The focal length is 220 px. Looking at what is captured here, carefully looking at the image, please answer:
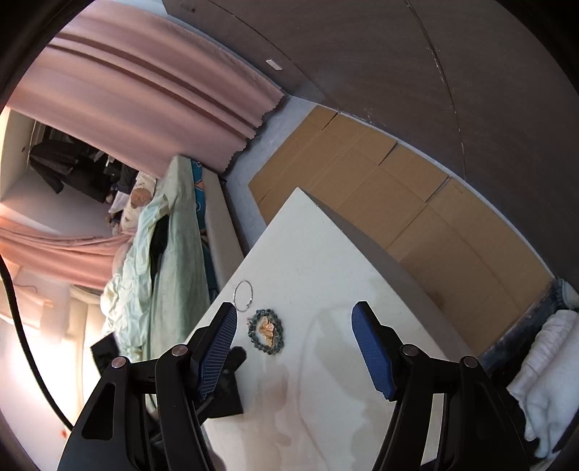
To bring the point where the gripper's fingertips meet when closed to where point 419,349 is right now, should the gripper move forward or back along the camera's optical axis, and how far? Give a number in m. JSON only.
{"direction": "back", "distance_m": 0.058}

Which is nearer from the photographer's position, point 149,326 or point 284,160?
point 149,326

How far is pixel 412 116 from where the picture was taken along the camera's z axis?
0.475 meters

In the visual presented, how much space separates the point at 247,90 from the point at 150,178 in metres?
0.984

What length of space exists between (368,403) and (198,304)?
548mm

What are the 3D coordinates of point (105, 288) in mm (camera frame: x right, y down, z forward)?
(-1366, 285, 1184)

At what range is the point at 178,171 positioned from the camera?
1.131 metres

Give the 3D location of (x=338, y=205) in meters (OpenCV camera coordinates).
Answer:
(0.174, -0.166, 0.818)

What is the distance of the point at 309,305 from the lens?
0.245m

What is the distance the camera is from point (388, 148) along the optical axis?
2.365 ft

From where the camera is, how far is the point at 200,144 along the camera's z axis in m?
1.349

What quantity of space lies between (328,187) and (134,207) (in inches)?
63.48

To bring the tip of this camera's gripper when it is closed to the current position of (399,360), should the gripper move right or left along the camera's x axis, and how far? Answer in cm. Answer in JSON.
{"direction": "right", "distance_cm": 4.0}

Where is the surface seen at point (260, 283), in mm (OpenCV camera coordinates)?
(-46, 48, 317)

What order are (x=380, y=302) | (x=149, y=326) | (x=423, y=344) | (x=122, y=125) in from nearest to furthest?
(x=423, y=344) → (x=380, y=302) → (x=149, y=326) → (x=122, y=125)

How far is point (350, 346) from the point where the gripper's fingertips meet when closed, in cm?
10.4

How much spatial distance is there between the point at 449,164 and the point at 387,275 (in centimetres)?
56.0

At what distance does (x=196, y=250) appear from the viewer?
764mm

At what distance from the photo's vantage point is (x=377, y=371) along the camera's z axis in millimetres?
76

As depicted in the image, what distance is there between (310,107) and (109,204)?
7.931 feet

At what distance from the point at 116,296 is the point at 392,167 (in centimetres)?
180.1

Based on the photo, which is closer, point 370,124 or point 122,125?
point 370,124

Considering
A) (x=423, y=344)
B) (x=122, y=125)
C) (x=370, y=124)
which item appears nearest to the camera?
(x=423, y=344)

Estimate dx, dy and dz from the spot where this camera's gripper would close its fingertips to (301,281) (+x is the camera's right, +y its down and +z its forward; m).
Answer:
(0.009, 0.001, 0.135)

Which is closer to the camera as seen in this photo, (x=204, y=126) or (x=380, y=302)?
(x=380, y=302)

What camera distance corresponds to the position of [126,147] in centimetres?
112.6

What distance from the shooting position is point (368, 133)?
0.805 metres
